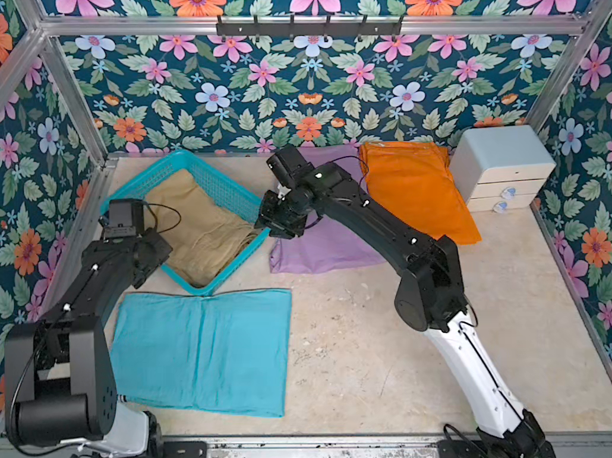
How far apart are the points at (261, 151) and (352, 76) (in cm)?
34.1
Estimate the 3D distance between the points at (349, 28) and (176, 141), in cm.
57.5
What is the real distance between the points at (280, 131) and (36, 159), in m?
0.60
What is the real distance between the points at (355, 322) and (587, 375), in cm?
46.2
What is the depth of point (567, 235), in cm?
105.7
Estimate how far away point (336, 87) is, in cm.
110.1
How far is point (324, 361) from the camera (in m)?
0.87
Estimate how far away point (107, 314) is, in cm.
55.1
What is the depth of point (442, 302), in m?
0.64
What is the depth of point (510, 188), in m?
1.04
